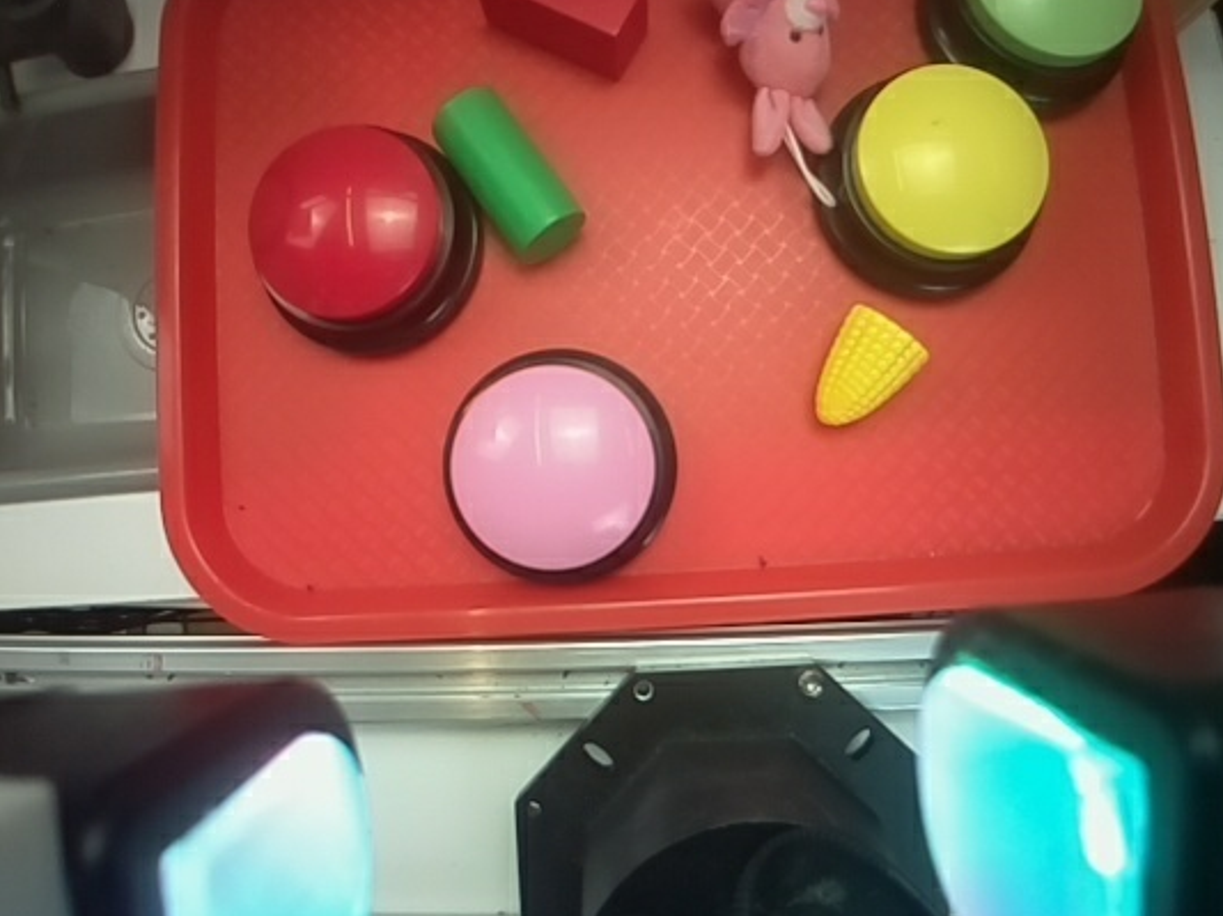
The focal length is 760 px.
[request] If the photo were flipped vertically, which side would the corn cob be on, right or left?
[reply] right
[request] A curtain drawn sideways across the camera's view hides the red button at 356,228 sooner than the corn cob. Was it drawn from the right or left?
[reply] left
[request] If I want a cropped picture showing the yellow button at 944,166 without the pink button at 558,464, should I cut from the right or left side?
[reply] left
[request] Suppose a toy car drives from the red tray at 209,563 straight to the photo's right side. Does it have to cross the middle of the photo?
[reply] yes
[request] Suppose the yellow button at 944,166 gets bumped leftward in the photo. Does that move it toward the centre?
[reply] yes
